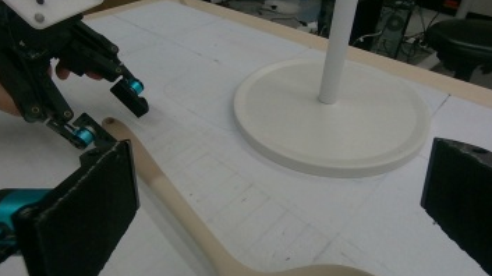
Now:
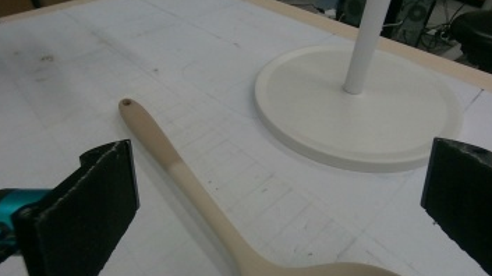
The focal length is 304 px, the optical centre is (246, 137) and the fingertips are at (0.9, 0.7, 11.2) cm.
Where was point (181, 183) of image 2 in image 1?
[163, 197]
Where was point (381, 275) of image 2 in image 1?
[355, 275]
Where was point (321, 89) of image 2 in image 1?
[297, 101]
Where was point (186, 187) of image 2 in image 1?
[167, 200]
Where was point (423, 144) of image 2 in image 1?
[393, 148]
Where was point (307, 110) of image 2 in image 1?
[284, 121]
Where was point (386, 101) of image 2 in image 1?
[359, 109]
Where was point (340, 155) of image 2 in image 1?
[315, 163]
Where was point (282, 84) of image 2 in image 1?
[260, 97]
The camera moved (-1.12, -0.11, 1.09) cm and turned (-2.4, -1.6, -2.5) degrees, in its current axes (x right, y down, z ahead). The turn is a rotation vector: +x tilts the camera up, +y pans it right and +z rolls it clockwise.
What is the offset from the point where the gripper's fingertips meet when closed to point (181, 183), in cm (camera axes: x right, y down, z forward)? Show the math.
In image 1: (163, 197)
Lens distortion: small
With the camera's turn undone = (163, 197) rotated by (2.4, 1.6, 2.5) degrees = (170, 180)
Shift in x = 170 - 181 = -11 px
Pixels from centre = 170 - 246 = -76 px
Depth = (focal length * move right - pixels from centre * move ahead) / shift = (304 * (-1.12) - (-76) * 1.09) / (-11) = (-340.48 - (-82.84)) / (-11) = -257.64 / (-11) = 23.4 cm
Right of the camera = (x - centre x) * depth / focal length = (181 - 246) * 23.4 / 304 = -5.0 cm
Down from the camera = (y - centre y) * depth / focal length = (183 - 137) * 23.4 / 304 = 3.5 cm
Offset = (right, down, depth) - fingertips = (-5.0, 3.5, 23.4) - (0.9, 0.7, 11.2) = (-5.9, 2.8, 12.2) cm
Is that point where the fingertips would close? no
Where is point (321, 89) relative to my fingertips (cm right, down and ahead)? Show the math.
In image 1: (297, 101)
Lens distortion: small
With the camera's turn undone = (297, 101) rotated by (2.4, 1.6, 2.5) degrees = (308, 90)
Shift in x = 308 - 321 = -13 px
Pixels from centre = 308 - 246 = 62 px
Depth = (focal length * move right - pixels from centre * move ahead) / shift = (304 * (-1.12) - 62 * 1.09) / (-13) = (-340.48 - 67.58) / (-13) = -408.06 / (-13) = 31.4 cm
Right of the camera = (x - centre x) * depth / focal length = (321 - 246) * 31.4 / 304 = 7.7 cm
Down from the camera = (y - centre y) * depth / focal length = (89 - 137) * 31.4 / 304 = -5.0 cm
Offset = (right, down, depth) - fingertips = (7.7, -5.0, 31.4) - (0.9, 0.7, 11.2) = (6.8, -5.7, 20.2) cm
Is that point where the fingertips would close? no
